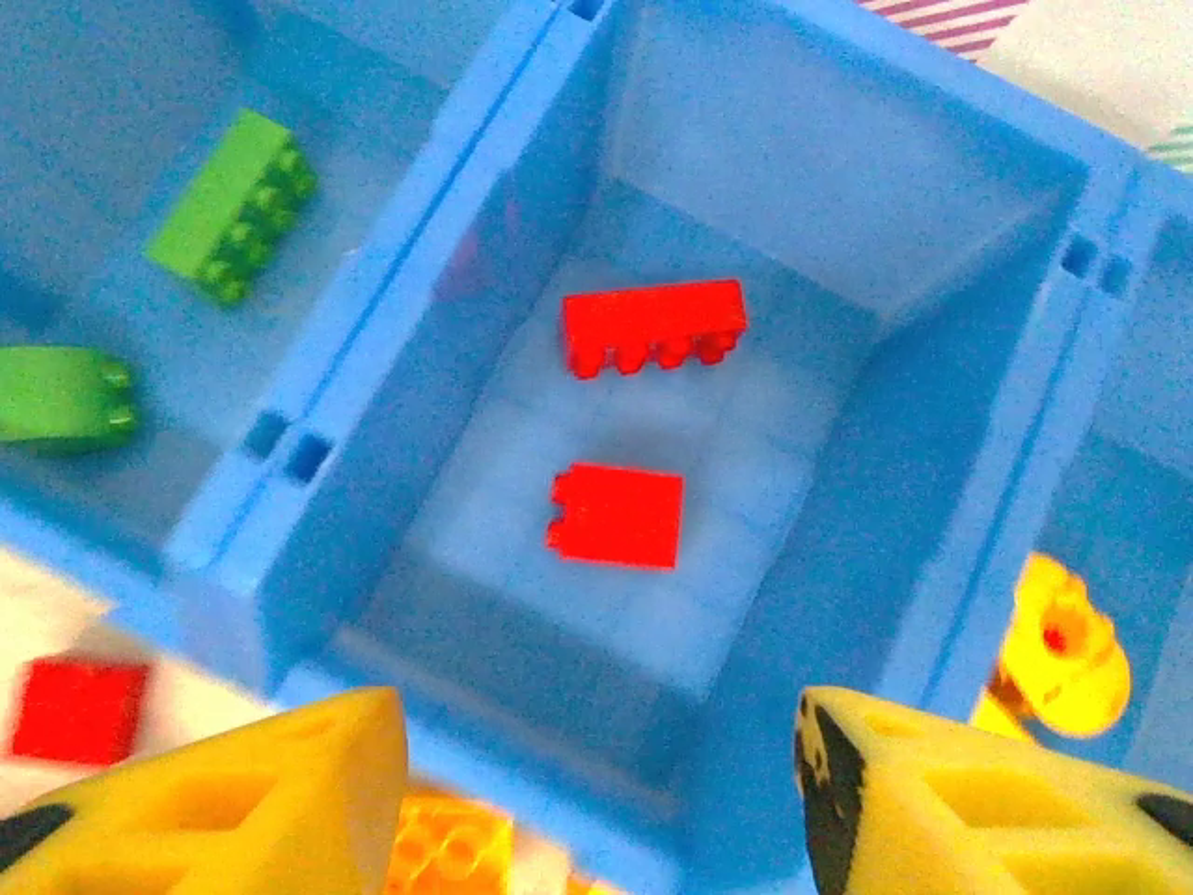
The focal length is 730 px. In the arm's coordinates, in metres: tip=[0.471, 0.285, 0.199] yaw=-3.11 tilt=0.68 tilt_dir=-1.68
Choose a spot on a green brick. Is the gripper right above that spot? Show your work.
Green brick: pixel (237, 206)
Spot straight below the gripper: (543, 650)
Error right in the picture ≈ -0.107 m
Error up in the picture ≈ 0.149 m
Picture right, in the arm's axes = (cos(yaw), sin(yaw)) = (cos(-3.11), sin(-3.11)) = (-1.000, -0.032)
Picture up, in the arm's axes = (-sin(yaw), cos(yaw)) = (0.032, -1.000)
Move = error right * picture right + error up * picture up = -0.107 * (-1.000, -0.032) + 0.149 * (0.032, -1.000) = (0.112, -0.146) m
Target = tip + move = (0.471, 0.285) + (0.112, -0.146) = (0.583, 0.139) m
Length of the move = sqrt(0.112^2 + (-0.146)^2) = 0.184 m
Lined up (within 0.02 m)? 0.184 >= 0.02, so no
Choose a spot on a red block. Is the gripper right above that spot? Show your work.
Red block: pixel (619, 517)
Spot straight below the gripper: (543, 650)
Error right in the picture ≈ 0.023 m
Error up in the picture ≈ 0.044 m
Picture right, in the arm's axes = (cos(yaw), sin(yaw)) = (cos(-3.11), sin(-3.11)) = (-1.000, -0.032)
Picture up, in the arm's axes = (-sin(yaw), cos(yaw)) = (0.032, -1.000)
Move = error right * picture right + error up * picture up = 0.023 * (-1.000, -0.032) + 0.044 * (0.032, -1.000) = (-0.022, -0.045) m
Target = tip + move = (0.471, 0.285) + (-0.022, -0.045) = (0.449, 0.240) m
Length of the move = sqrt((-0.022)^2 + (-0.045)^2) = 0.050 m
Lined up (within 0.02 m)? 0.050 >= 0.02, so no
